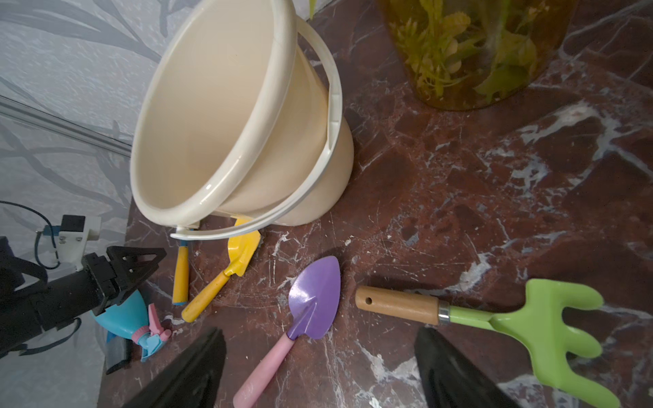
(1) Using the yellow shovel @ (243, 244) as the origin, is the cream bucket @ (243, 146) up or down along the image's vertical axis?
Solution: up
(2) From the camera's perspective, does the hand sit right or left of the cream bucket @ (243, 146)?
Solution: right
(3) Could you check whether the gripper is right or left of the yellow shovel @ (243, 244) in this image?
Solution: right
